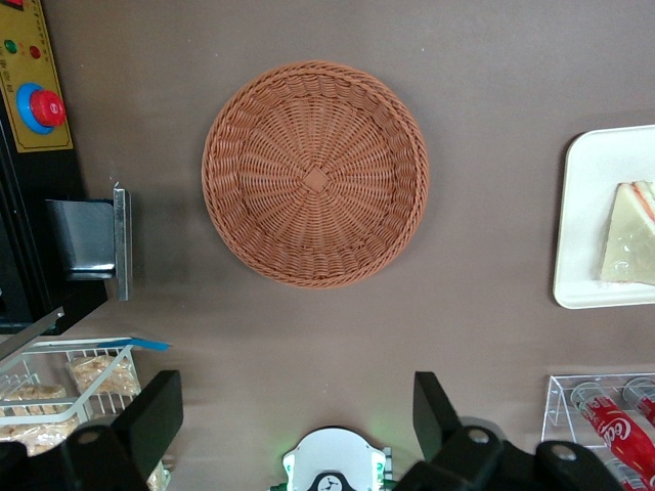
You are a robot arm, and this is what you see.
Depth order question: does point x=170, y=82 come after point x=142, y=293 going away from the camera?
No
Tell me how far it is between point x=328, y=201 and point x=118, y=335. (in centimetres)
approx 42.9 cm
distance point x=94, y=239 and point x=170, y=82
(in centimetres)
23.6 cm or so.
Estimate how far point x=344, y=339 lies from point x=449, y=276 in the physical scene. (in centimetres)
19.7 cm
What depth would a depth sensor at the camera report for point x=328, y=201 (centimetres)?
Maybe 56.0 cm.
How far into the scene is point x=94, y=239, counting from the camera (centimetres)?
The depth is 53.5 cm.
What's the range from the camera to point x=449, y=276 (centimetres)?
The depth is 61.0 cm.
